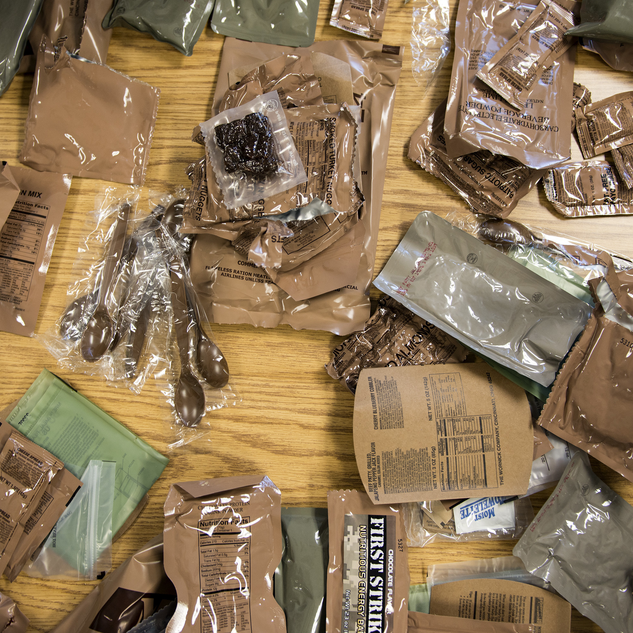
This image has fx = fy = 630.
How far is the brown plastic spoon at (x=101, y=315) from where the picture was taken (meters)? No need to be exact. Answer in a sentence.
The camera sees the brown plastic spoon at (x=101, y=315) at a depth of 0.66 meters.
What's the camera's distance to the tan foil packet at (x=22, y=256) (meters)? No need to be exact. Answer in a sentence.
The distance between the lens and the tan foil packet at (x=22, y=256) is 0.67 meters.
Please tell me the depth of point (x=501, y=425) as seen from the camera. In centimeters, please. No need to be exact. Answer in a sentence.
Seen from the camera, point (x=501, y=425) lies at a depth of 61 centimeters.
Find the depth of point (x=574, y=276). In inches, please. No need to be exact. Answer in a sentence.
Along the camera's viewing axis, point (x=574, y=276) is 25 inches out.
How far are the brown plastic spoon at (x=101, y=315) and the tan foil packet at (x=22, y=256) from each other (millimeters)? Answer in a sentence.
The vector from the brown plastic spoon at (x=101, y=315) to the tan foil packet at (x=22, y=256) has a length of 109 millimeters.
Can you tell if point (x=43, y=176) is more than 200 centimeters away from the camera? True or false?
false
